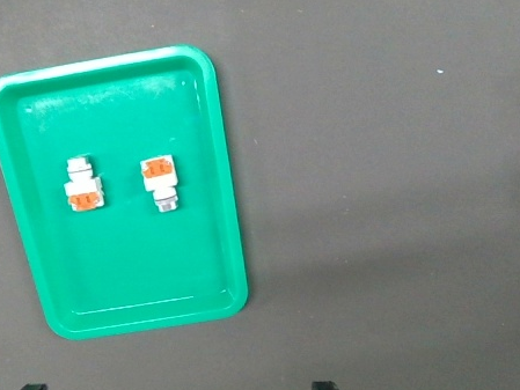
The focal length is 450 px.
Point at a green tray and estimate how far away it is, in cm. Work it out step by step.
Position in the image: (123, 266)
Edges: (95, 61), (142, 330)
Apparent size = √((142 - 95)² + (330 - 61)²) = 273 px
True size ≈ 33.0 cm
Depth = focal length × true size / apparent size = 450 × 33.0 / 273 = 54.4 cm
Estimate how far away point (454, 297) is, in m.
0.605
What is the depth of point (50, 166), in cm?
55.0
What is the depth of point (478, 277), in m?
0.597
